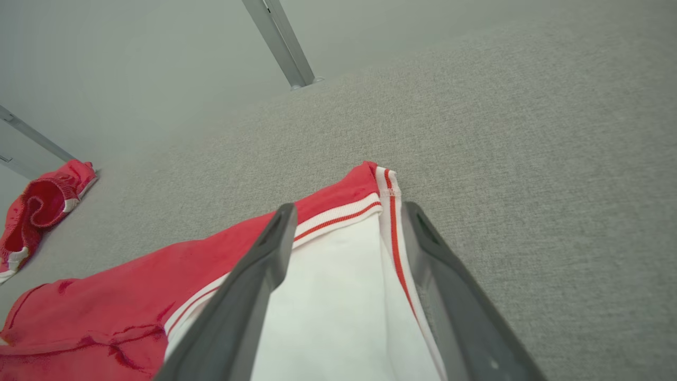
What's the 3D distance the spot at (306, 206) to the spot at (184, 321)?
around 10.7 cm
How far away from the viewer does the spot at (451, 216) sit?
around 16.4 cm
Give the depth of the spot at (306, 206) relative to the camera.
around 18.6 cm
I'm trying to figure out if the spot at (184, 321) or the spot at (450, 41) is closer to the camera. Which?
the spot at (184, 321)
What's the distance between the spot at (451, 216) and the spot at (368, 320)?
around 8.1 cm
